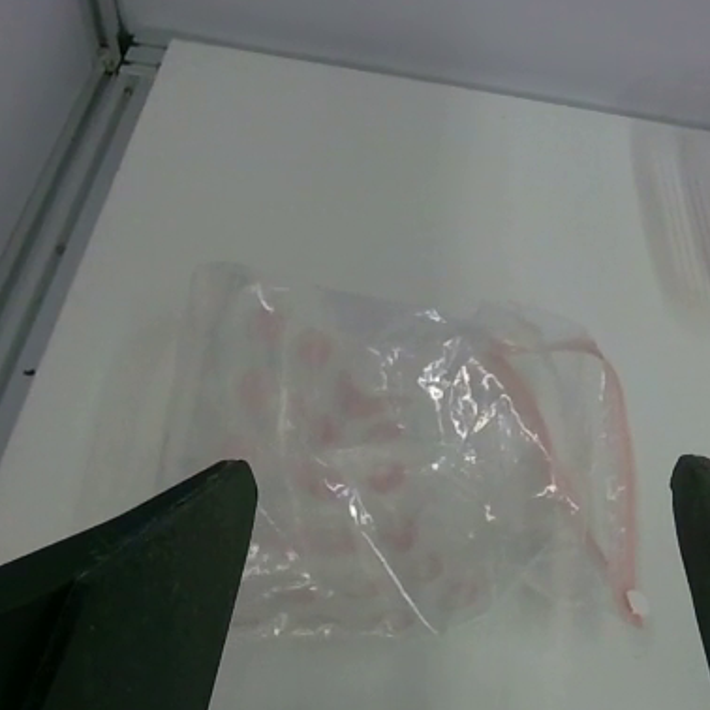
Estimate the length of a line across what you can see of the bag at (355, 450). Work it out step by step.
Actual span ≈ 31.5 cm
Edges: (166, 450), (630, 450)
Span in the image = 630 - 166 = 464 px
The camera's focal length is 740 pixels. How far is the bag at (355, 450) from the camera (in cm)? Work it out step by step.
Distance = focal length · actual span / span in the image = 740 · 31.5 / 464 = 50.2 cm
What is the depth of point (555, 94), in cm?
75.5
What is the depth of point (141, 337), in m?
0.508
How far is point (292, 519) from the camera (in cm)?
45.5
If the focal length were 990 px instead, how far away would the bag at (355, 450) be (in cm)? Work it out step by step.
Distance = focal length · actual span / span in the image = 990 · 31.5 / 464 = 67.2 cm
